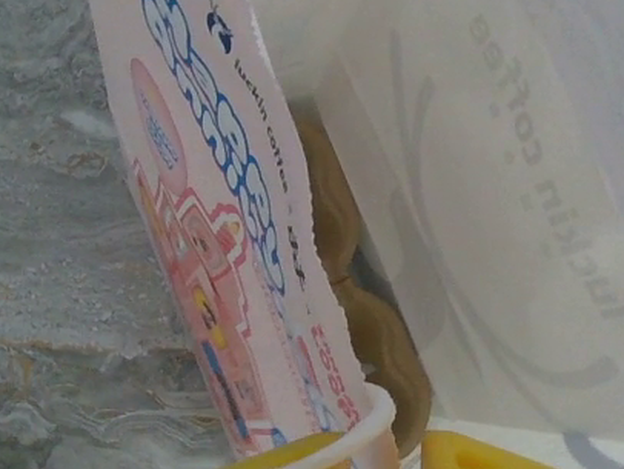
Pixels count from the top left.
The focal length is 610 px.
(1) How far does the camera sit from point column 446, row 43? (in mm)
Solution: 219
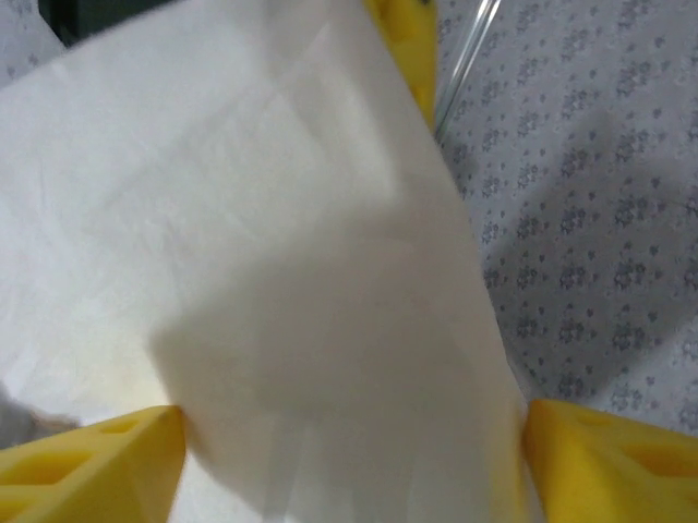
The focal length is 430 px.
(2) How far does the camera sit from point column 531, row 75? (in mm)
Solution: 702
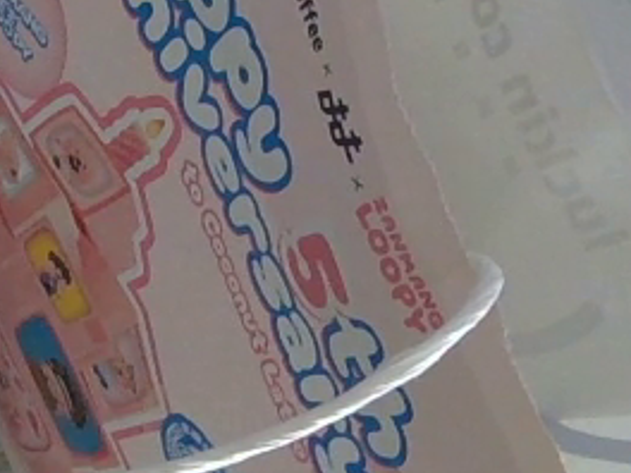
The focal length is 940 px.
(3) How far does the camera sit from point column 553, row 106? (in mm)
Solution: 233
